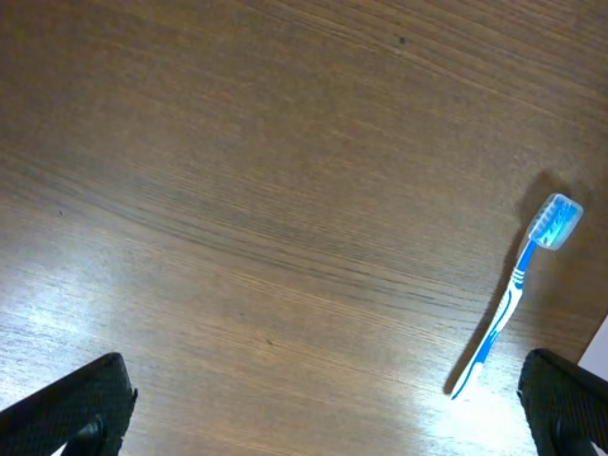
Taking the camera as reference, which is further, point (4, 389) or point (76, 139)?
point (4, 389)

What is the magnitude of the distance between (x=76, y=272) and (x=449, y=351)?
296mm

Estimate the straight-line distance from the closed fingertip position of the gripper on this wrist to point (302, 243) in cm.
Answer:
20.8

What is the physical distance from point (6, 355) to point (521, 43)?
1.492 feet

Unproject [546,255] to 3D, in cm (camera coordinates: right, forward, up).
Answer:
(17.8, 28.9, -2.0)

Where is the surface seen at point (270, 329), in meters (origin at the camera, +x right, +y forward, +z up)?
(-0.026, 0.327, -0.080)

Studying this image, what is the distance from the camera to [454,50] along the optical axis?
25.2 cm

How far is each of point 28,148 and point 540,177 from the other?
1.164 ft

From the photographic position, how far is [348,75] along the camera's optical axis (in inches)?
10.33

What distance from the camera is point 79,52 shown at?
0.273 meters

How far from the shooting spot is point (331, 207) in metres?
0.291

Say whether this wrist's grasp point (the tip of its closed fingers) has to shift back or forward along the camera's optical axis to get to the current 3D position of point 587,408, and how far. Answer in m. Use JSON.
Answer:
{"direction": "back", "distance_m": 0.026}

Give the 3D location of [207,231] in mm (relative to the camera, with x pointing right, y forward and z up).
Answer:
(-70, 305, -2)

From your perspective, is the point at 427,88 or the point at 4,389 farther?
the point at 4,389

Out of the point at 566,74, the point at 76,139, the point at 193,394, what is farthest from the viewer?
the point at 193,394

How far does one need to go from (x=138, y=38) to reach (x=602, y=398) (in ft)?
0.966

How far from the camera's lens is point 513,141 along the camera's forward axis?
0.265m

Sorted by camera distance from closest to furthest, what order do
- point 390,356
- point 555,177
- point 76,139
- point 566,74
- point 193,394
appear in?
point 566,74
point 555,177
point 76,139
point 390,356
point 193,394

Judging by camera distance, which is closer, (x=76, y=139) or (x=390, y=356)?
(x=76, y=139)

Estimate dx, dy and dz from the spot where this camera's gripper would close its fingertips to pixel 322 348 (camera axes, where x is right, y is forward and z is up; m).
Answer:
(0.010, 0.234, -0.063)

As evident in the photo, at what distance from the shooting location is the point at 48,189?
0.305 m

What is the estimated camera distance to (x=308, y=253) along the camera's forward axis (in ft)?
0.997

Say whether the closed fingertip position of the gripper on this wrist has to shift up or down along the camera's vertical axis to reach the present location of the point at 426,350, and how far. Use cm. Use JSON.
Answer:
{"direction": "down", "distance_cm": 6.4}

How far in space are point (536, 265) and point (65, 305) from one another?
0.363 m

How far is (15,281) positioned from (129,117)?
165 mm

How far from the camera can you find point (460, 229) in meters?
0.288

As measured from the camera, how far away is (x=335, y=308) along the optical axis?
316 millimetres
